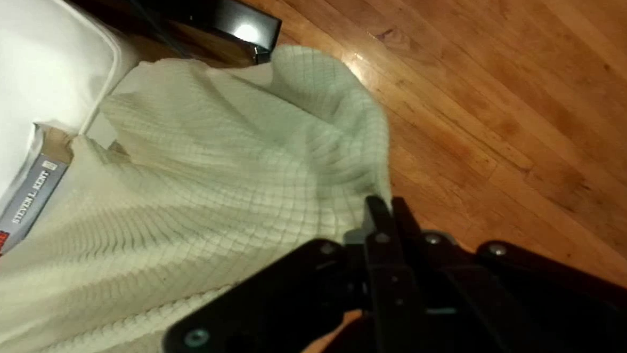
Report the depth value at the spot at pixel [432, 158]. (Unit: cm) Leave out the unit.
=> 109.7
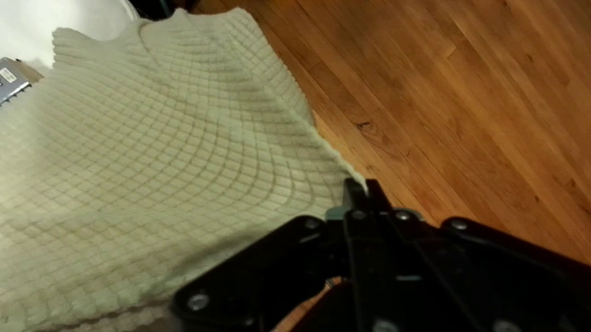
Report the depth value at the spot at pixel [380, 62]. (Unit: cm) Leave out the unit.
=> 103.2
